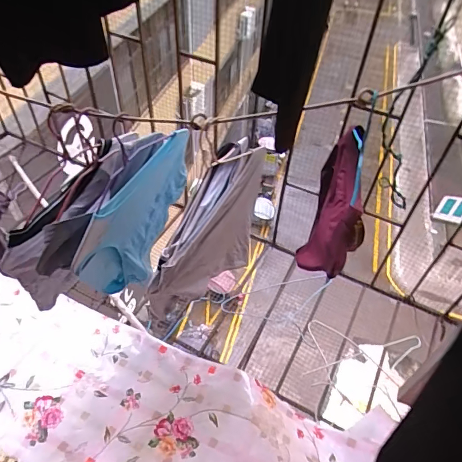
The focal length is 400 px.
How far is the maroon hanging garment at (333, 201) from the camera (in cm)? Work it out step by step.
Opposite edges: (362, 126), (316, 271)
Actual size: about 30.7 cm
Apparent size = sqrt((362 - 316)^2 + (271 - 126)^2) = 152 px
Distance from the camera = focal length * actual size / apparent size = 400 * 30.7 / 152 = 80.8 cm
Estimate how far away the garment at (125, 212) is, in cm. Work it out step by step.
Opposite edges: (179, 129), (105, 294)
Actual size: about 39.7 cm
Apparent size = sqrt((179 - 105)^2 + (294 - 129)^2) = 181 px
Distance from the camera = focal length * actual size / apparent size = 400 * 39.7 / 181 = 87.7 cm
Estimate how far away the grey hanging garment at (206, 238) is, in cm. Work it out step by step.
Opposite edges: (263, 148), (160, 338)
Actual size: about 47.3 cm
Apparent size = sqrt((263 - 160)^2 + (338 - 148)^2) = 216 px
Distance from the camera = focal length * actual size / apparent size = 400 * 47.3 / 216 = 87.6 cm
